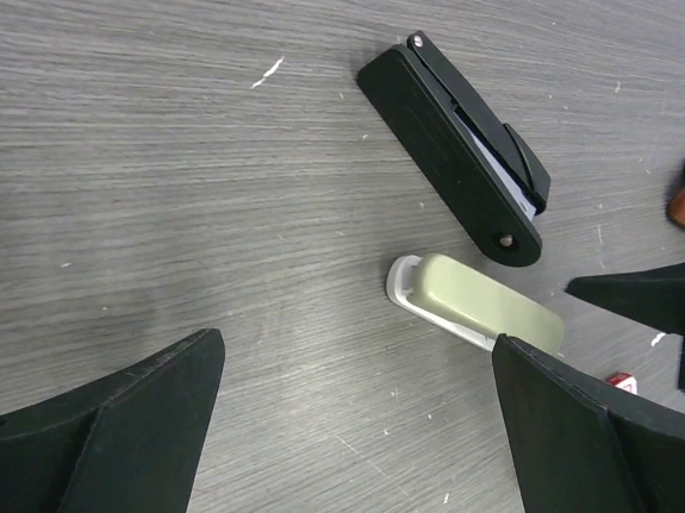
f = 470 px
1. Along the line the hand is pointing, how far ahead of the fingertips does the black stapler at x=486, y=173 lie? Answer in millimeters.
132 mm more.
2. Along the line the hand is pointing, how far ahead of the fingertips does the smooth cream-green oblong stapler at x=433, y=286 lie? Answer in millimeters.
72 mm more.
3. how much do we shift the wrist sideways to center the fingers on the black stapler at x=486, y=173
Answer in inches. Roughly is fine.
My estimate is 3 in right.
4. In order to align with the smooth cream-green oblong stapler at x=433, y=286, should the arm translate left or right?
I'd say right.
